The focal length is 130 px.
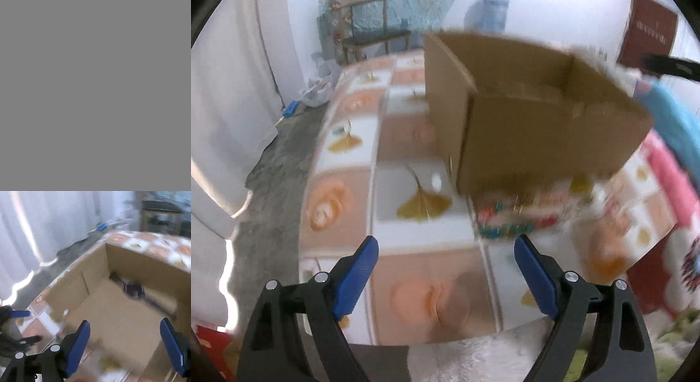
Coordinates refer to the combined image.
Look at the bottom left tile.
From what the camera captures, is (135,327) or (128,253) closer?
(135,327)

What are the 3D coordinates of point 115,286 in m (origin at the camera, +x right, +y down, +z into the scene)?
(0.058, -0.001, 0.389)

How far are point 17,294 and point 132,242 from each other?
4.090 ft

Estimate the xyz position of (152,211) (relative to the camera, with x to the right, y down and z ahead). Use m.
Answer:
(0.488, -0.705, 1.001)

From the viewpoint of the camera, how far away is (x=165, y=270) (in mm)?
293

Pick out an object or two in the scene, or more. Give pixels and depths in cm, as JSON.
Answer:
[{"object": "box", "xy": [125, 310], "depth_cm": 32.8}]

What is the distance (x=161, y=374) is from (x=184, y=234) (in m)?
1.422

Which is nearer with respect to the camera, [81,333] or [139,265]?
[81,333]

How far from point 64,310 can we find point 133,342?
187 mm

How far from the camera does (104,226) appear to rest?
1668mm

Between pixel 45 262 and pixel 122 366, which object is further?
pixel 45 262

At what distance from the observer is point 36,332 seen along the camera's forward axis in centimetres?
34.3

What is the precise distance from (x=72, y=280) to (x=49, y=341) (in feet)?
0.568

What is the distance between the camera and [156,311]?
30.4cm

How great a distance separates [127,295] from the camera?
0.358 meters

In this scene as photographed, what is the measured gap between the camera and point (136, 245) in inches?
20.21

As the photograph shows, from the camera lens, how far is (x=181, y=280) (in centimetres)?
27.5

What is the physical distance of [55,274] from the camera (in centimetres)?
129.0
